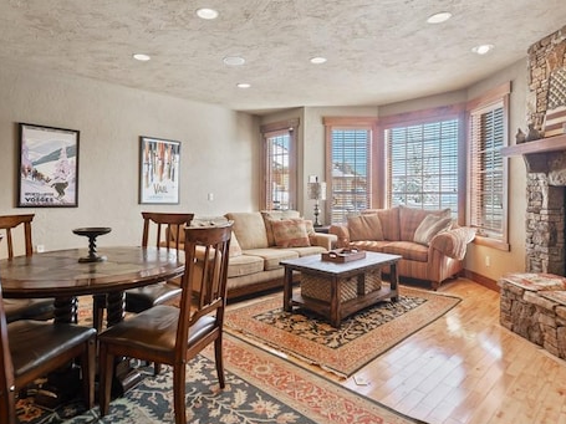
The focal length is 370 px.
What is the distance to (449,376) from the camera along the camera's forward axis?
2.44m

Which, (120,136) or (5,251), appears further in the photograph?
(120,136)

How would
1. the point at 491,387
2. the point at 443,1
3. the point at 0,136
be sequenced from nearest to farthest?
the point at 491,387 < the point at 443,1 < the point at 0,136

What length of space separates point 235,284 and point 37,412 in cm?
212

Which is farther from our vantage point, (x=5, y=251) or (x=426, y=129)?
(x=426, y=129)

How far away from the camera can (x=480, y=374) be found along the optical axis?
246 cm

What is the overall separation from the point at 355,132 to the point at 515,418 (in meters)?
4.79

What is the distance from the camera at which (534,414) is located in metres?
2.04

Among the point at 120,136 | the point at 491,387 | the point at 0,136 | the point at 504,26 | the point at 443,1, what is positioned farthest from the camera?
the point at 120,136

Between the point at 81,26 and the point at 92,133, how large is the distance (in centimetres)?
180

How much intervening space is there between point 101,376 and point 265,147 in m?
5.22

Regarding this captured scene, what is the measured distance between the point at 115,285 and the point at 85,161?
3424 mm

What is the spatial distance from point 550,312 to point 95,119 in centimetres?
505

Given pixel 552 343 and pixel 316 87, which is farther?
pixel 316 87

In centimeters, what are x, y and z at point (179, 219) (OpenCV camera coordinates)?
(-85, 6, 302)

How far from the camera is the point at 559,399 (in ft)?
7.19

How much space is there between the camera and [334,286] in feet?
10.4

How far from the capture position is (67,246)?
4432 mm

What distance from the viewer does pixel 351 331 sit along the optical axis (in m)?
3.15

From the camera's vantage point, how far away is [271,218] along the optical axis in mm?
5034

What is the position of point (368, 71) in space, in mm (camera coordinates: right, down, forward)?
(997, -1650, 4326)

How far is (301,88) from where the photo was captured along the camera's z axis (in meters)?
5.03

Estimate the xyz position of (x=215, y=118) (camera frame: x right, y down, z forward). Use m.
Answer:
(-1.11, -1.53, 5.98)
